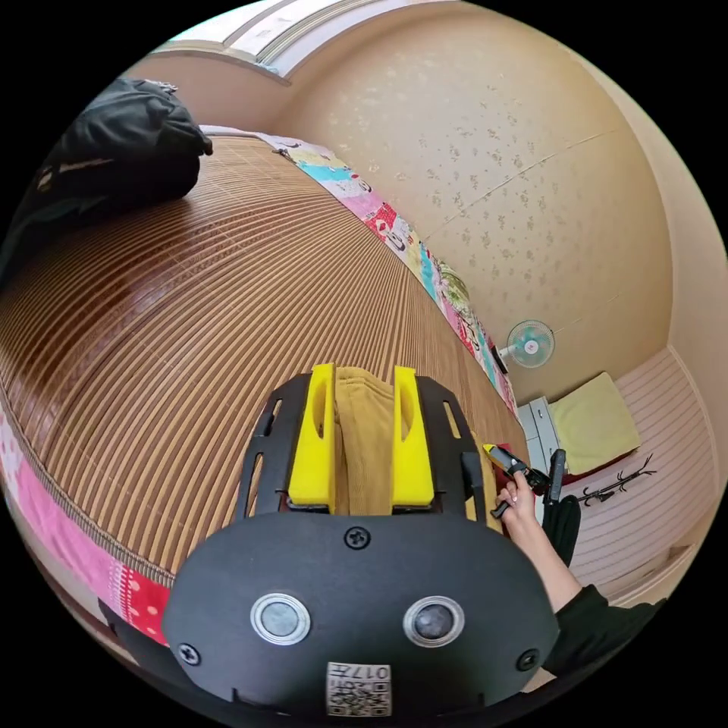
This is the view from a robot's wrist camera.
From the camera's viewpoint, the farther of pixel <360, 277> and pixel <280, 292> is pixel <360, 277>.
Straight-line distance, pixel <360, 277> to pixel <202, 216>: 13.3 in.
For pixel <202, 216> versus pixel <516, 422>, the deeper object is pixel <516, 422>.
Pixel <268, 258> sits 11.2 in from the camera.
Pixel <225, 304> sits 8.2 in from the camera.
Pixel <423, 305> sits 27.9 in from the camera.
